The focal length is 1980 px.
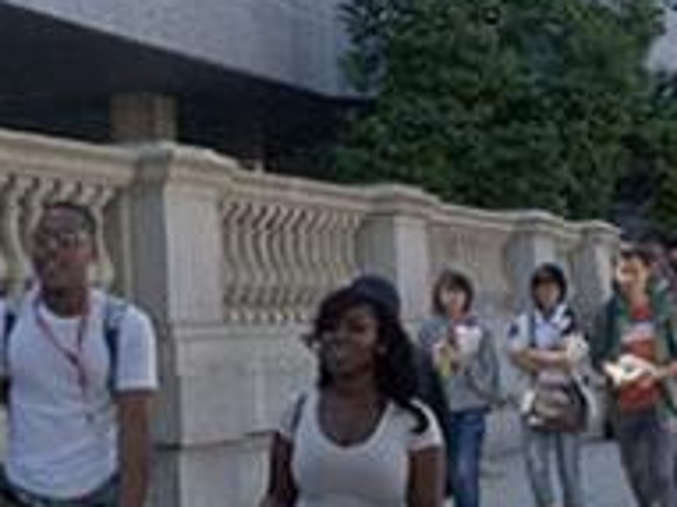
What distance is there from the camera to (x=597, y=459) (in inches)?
690

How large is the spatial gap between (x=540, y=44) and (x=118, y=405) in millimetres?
27724

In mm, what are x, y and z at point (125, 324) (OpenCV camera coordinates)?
(-541, 179, 5004)

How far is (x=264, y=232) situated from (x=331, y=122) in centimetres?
2545

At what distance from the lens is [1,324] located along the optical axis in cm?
501

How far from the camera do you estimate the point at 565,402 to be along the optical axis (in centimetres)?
1108

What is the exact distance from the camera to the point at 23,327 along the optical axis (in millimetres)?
5004

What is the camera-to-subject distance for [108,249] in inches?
392

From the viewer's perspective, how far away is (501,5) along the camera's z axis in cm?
3168

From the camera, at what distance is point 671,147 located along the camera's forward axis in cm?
3323

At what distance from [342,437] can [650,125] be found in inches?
1123

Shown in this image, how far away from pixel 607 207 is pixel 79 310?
2849 centimetres

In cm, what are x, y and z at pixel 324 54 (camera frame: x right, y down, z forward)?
(-31, -341, 3477)

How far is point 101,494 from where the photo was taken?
4.87m

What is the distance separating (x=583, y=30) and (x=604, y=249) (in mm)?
11747

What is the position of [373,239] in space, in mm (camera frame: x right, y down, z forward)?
(222, -93, 14034)

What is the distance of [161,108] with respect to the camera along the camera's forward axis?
1319 inches
